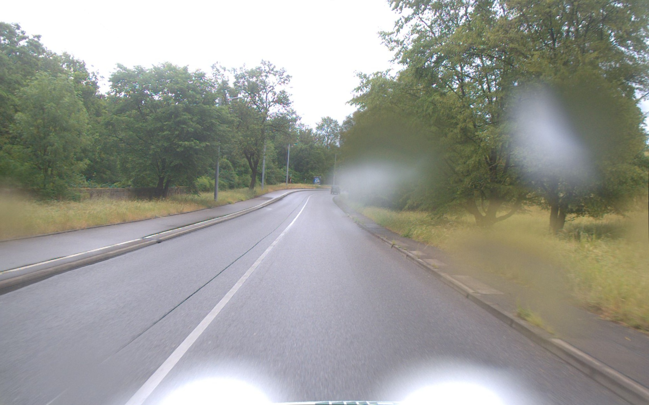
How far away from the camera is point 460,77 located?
86.2 ft

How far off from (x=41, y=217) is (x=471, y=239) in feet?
44.8

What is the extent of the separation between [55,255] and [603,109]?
16.3 meters

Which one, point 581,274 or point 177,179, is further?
point 177,179

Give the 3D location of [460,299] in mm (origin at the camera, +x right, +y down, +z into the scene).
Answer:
(2084, 1532, 8731)

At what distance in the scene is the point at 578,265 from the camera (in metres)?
9.06

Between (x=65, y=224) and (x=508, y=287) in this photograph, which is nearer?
(x=508, y=287)

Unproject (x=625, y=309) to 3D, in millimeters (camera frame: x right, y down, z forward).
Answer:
(3836, 1365, 7087)

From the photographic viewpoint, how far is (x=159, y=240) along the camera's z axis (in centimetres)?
1730

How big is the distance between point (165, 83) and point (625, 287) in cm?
3753

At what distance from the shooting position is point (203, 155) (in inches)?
1592

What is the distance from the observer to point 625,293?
7.40 meters

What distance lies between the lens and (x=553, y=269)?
9.61m

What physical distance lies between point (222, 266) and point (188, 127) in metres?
27.1

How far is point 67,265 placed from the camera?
1091cm

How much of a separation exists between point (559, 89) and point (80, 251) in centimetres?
1554

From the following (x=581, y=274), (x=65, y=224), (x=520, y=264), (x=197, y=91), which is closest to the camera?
(x=581, y=274)

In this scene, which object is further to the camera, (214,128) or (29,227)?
(214,128)

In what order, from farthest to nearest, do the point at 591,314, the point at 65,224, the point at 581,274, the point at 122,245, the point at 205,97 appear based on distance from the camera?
the point at 205,97
the point at 65,224
the point at 122,245
the point at 581,274
the point at 591,314

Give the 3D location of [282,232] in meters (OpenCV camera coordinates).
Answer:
(-2.02, 1.35, 23.50)

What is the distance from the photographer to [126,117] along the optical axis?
129 ft

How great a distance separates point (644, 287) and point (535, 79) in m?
12.9

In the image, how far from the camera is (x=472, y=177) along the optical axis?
71.9ft
